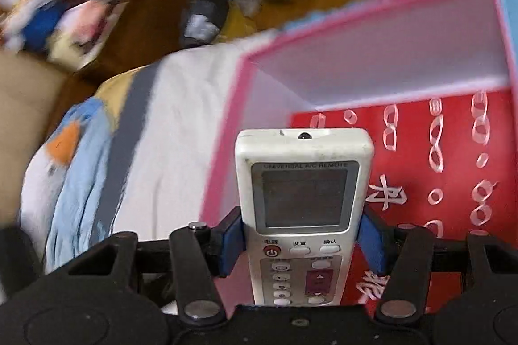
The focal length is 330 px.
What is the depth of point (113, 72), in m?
0.92
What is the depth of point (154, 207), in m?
0.48
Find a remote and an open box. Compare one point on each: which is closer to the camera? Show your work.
Remote: at (302, 186), depth ~ 11.0 cm
Open box: at (394, 62), depth ~ 23.8 cm
Depths: 11.0 < 23.8
Closer: remote
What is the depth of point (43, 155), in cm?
65.9
